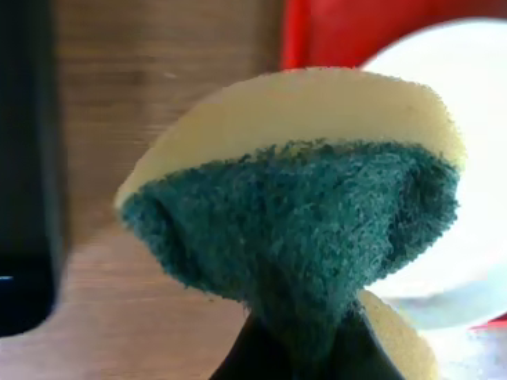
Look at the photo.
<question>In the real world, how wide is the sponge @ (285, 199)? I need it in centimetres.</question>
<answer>5.1 cm</answer>
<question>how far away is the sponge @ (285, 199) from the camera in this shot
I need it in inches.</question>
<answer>2.6 in</answer>
